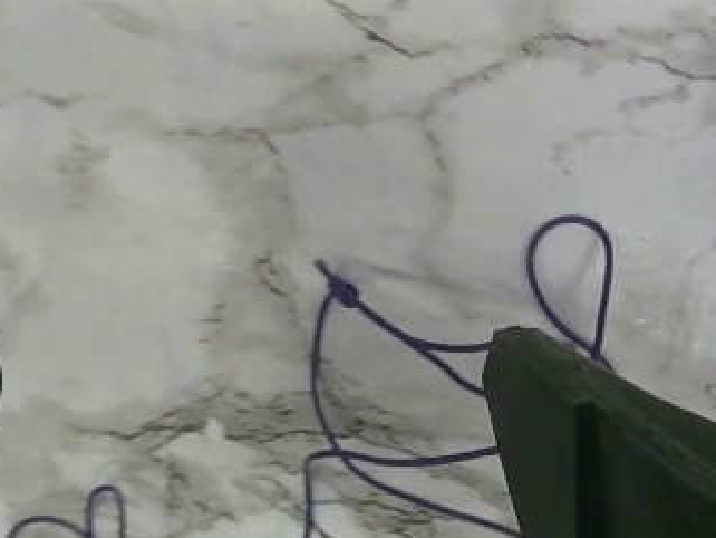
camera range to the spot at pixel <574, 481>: 11.5 centimetres
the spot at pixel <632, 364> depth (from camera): 23.3 centimetres
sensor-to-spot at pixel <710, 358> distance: 23.0 centimetres
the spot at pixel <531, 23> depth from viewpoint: 21.3 centimetres
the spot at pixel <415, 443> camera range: 24.7 centimetres
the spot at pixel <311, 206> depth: 23.2 centimetres
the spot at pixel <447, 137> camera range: 22.3 centimetres
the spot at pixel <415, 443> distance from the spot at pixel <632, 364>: 6.1 centimetres
